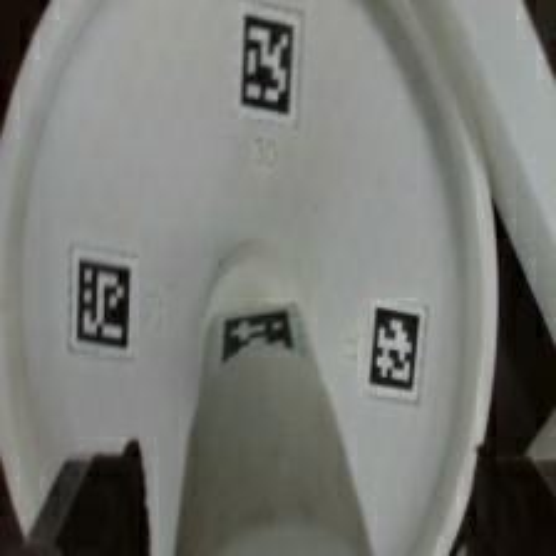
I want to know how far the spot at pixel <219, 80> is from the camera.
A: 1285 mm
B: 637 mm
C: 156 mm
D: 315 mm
C: 156 mm
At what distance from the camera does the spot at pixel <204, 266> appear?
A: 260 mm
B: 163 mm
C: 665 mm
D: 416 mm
B: 163 mm
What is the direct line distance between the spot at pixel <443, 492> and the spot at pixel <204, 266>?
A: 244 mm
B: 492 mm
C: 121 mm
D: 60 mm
C: 121 mm
